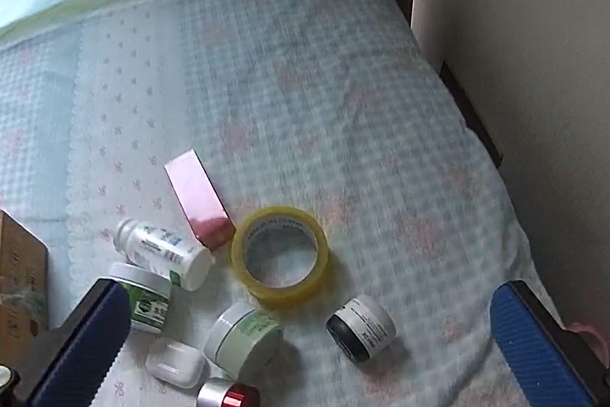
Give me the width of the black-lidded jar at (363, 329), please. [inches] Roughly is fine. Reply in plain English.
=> The true width of the black-lidded jar at (363, 329) is 2in.
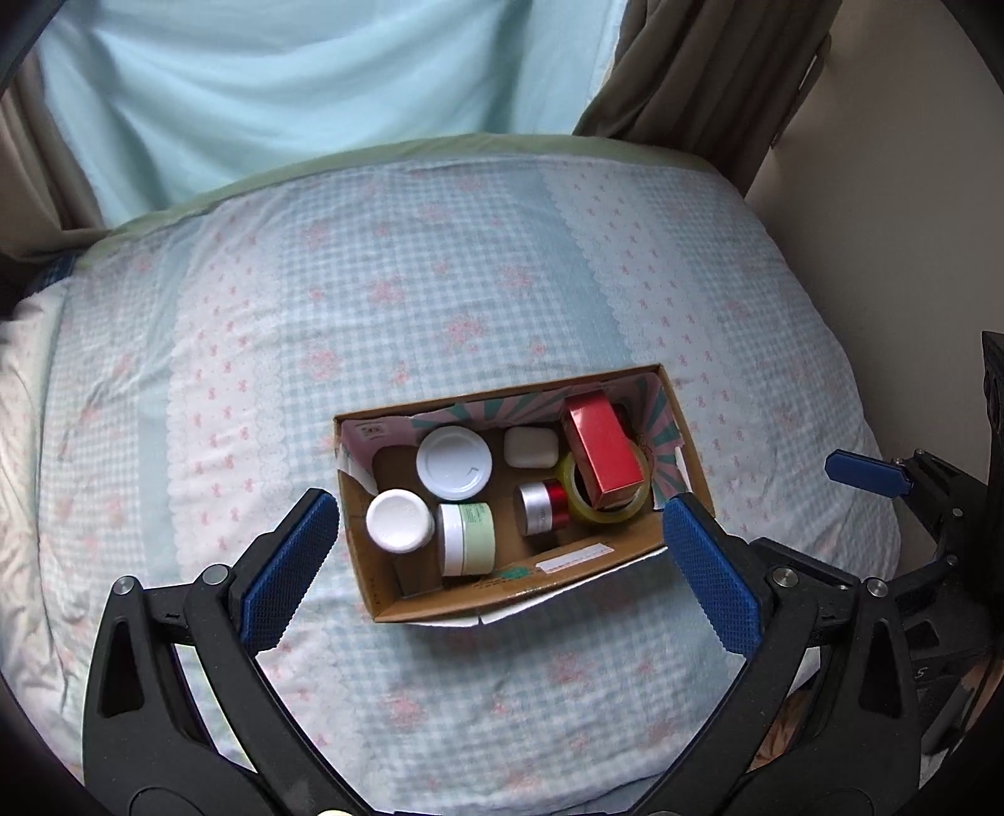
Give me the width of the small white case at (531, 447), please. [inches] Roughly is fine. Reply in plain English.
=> The true width of the small white case at (531, 447) is 2in.
